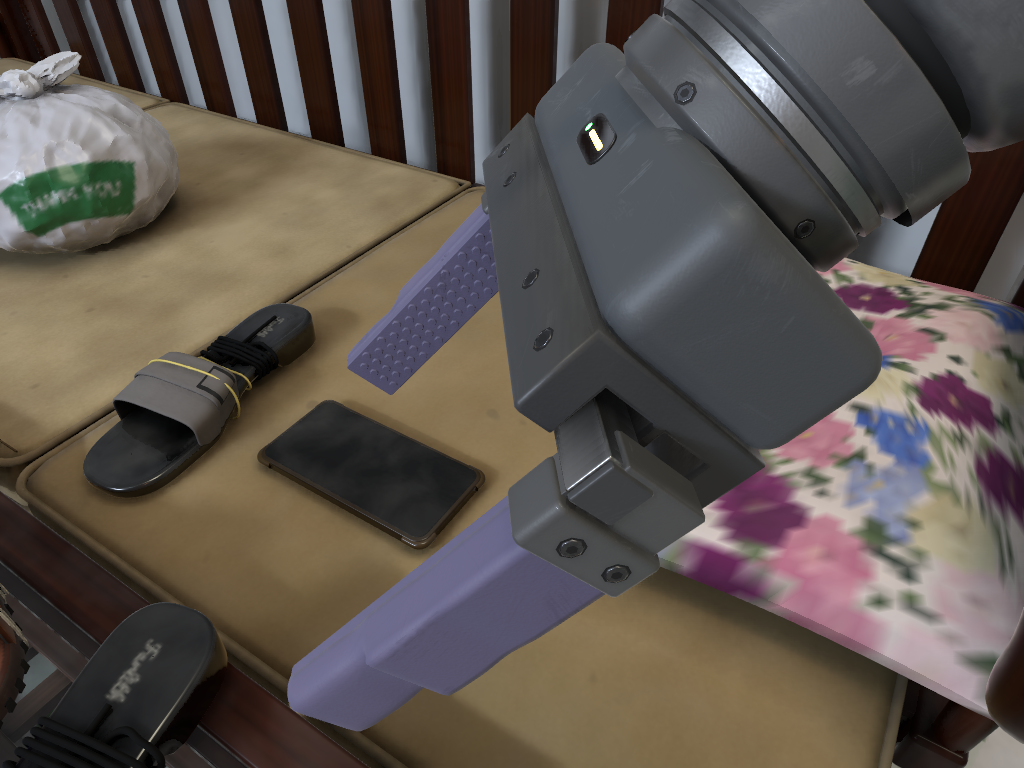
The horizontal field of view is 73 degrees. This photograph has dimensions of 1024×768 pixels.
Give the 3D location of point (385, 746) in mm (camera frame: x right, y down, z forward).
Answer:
(-67, 193, 368)

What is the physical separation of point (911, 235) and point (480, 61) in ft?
2.029

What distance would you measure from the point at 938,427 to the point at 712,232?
0.415 metres

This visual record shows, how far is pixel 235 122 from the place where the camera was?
1.085 metres

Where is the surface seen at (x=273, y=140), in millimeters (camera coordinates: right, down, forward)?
(-354, -361, 1025)

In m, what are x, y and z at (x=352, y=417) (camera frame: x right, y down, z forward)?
(-0.126, 0.027, 0.547)

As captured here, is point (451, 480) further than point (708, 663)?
Yes

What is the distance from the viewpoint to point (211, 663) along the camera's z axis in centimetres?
33.6

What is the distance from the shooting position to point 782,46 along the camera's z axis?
0.112 meters

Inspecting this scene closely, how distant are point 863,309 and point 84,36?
56.83 inches

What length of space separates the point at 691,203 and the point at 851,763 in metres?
0.375

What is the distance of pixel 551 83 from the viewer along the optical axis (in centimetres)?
83.4

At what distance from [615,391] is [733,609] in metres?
0.367

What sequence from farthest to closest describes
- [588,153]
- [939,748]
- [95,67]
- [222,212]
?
1. [95,67]
2. [222,212]
3. [939,748]
4. [588,153]

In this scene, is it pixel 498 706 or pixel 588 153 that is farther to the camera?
pixel 498 706

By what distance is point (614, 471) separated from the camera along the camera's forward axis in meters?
0.103

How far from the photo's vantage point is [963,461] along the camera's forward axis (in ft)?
1.364

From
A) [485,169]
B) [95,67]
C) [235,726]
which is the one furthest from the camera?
[95,67]

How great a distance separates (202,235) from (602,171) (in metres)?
0.778

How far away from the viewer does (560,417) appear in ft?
0.376

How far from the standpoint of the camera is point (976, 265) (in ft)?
2.267

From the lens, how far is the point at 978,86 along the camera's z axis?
11.0 cm

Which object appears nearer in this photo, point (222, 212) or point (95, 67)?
point (222, 212)
